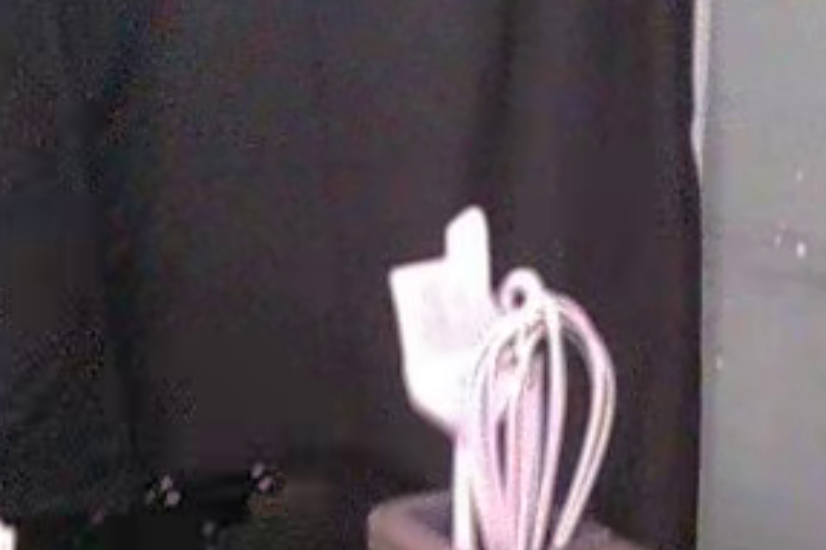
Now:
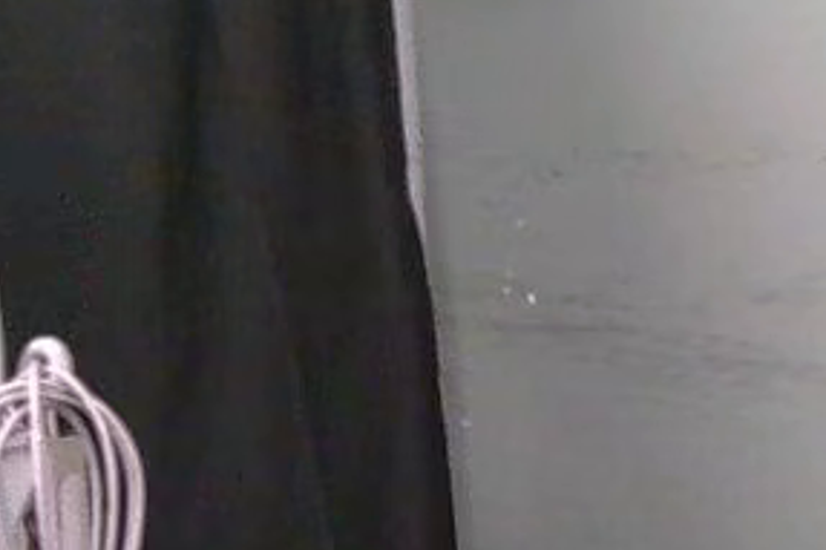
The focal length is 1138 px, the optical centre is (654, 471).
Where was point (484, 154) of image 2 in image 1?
[770, 108]
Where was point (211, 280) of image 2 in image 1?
[507, 210]
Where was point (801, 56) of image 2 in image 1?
out of view
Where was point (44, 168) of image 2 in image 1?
[379, 99]
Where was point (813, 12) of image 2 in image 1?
out of view
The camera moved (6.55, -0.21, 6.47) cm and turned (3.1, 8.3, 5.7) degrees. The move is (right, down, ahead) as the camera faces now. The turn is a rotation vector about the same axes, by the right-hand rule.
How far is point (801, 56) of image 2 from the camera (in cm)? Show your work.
In image 1: out of view, so can't triangulate
Estimated depth ≈ 71.5 cm
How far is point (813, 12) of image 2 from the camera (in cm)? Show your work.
In image 1: out of view, so can't triangulate
Estimated depth ≈ 70.3 cm
